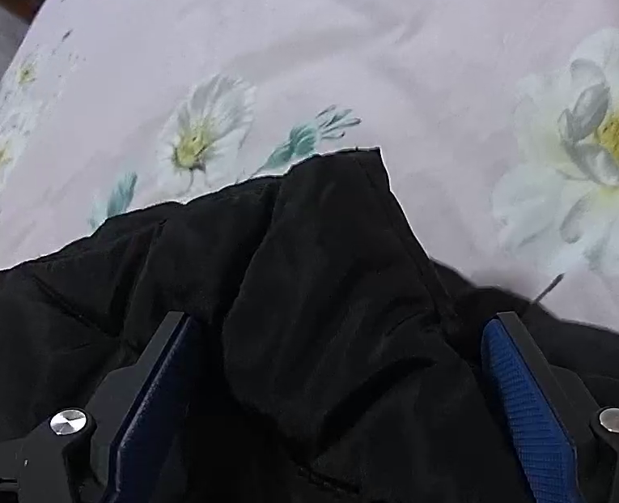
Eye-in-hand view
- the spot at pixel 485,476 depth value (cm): 9.3
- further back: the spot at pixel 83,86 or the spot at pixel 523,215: spot at pixel 83,86
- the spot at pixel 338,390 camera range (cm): 11.6
